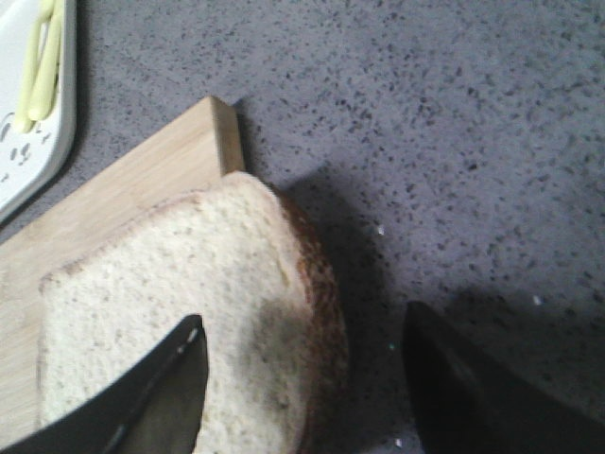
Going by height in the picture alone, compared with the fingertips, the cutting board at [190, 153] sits higher.
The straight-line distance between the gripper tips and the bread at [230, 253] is 46 mm.
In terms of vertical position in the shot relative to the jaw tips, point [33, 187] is further up.
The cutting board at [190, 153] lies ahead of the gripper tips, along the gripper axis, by 104 mm.
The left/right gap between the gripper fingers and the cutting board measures 52 mm to the left.
